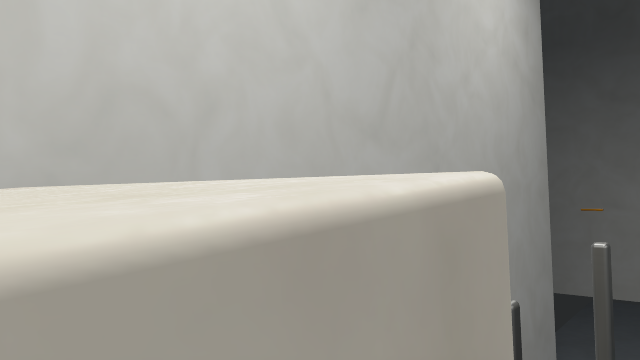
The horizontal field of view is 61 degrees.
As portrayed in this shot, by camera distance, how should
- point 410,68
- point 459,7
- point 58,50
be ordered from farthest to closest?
point 459,7, point 410,68, point 58,50

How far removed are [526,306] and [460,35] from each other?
2080 mm

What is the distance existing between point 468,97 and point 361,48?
1127 millimetres

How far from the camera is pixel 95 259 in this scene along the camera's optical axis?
0.669 ft

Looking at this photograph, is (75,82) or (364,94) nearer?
(75,82)

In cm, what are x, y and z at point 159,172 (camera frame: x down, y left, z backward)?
(-2.4, 50.4, -171.3)

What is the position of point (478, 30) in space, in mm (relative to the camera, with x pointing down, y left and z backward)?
(-968, -1027, -3536)

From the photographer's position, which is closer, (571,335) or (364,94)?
(364,94)

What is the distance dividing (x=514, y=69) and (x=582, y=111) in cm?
350.9

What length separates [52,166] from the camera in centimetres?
146.4

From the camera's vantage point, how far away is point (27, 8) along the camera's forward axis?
4.673ft

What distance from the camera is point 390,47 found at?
8.983ft

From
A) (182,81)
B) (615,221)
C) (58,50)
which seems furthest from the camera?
(615,221)

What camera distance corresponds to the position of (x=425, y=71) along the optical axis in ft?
9.84

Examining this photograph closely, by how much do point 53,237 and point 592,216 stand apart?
7.64 meters

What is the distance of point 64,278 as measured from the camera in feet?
0.64

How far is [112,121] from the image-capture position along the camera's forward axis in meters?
1.60

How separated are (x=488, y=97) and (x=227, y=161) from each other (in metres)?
2.29

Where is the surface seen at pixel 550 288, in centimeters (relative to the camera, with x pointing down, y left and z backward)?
(89.1, -189.3, -448.2)

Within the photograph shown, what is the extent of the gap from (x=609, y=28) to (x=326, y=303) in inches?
296.67

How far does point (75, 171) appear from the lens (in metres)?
1.51

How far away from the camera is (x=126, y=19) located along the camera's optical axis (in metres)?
1.64

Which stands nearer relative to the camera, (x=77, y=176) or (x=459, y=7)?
(x=77, y=176)
